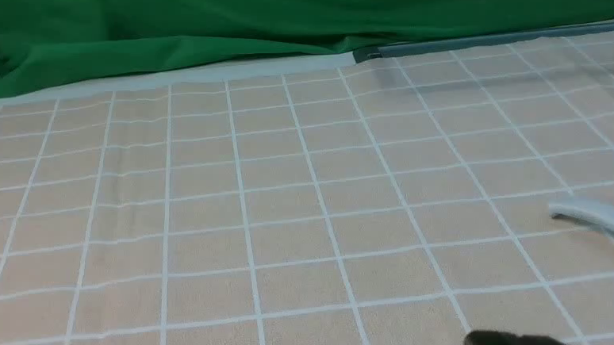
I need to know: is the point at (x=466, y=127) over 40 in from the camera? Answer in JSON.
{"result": false}
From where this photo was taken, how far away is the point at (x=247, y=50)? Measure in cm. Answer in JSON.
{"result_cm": 63.5}
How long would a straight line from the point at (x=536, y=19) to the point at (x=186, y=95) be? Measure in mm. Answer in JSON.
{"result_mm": 315}
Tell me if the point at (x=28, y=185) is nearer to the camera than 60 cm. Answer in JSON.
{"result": true}
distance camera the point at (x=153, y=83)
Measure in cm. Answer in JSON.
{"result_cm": 60.2}
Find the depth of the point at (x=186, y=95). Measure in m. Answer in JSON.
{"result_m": 0.576}
